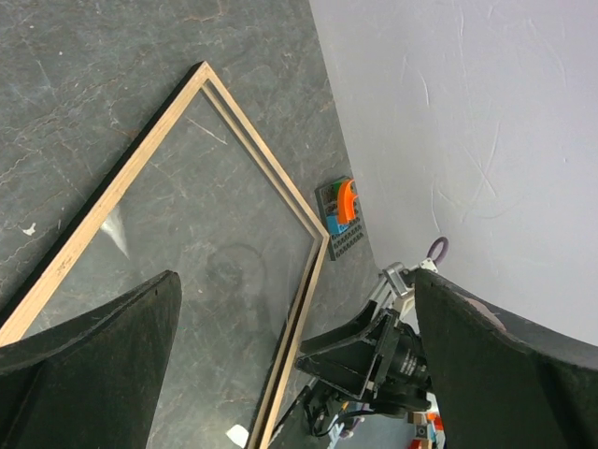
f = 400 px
- sensor-to-spot at <227, 367> distance: 47 cm
- farther from camera (the spot at <566, 33> vs the spot at <231, 332>): the spot at <566, 33>
- which farther the spot at <132, 195> vs the spot at <502, 176>: the spot at <502, 176>
- the spot at <204, 388> distance from viewpoint: 44 cm
- the spot at <180, 35> distance from lens: 46 cm
- d(the spot at <180, 35>, the spot at <502, 176>): 58 cm
